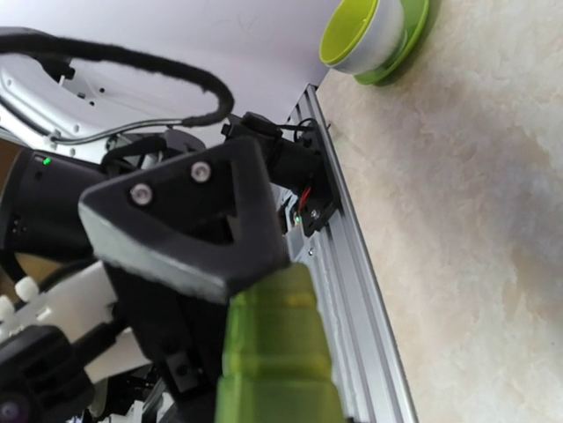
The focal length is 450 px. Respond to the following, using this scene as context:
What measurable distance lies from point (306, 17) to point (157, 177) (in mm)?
626

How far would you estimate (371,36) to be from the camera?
1.480ft

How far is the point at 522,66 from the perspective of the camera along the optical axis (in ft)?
1.06

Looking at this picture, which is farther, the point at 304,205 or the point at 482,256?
the point at 304,205

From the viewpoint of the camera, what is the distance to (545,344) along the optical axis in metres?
0.24

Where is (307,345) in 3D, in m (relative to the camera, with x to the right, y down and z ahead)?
(0.007, 0.030, 0.098)

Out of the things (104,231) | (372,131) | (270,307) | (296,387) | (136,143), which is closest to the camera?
(296,387)

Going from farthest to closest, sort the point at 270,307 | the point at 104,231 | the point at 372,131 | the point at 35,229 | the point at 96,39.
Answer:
the point at 96,39, the point at 372,131, the point at 35,229, the point at 104,231, the point at 270,307

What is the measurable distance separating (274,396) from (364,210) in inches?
16.02

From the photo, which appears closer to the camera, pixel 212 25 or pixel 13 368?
pixel 13 368

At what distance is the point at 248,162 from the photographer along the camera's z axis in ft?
0.47

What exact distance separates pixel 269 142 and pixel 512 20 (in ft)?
1.02

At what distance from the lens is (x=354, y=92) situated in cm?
59.3

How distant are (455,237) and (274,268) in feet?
0.92

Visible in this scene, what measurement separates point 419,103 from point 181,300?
1.190 ft

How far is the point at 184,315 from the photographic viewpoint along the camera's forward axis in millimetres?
166

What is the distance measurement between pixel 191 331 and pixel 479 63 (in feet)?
1.14

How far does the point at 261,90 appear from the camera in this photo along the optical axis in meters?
0.77

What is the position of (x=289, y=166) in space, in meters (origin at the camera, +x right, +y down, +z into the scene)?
(0.016, -0.059, 0.579)

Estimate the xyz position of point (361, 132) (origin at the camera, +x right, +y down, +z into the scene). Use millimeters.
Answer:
(102, -96, 538)

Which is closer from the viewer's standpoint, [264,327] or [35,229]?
[264,327]

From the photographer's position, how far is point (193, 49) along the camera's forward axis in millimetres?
706

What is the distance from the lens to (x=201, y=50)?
70.8 cm
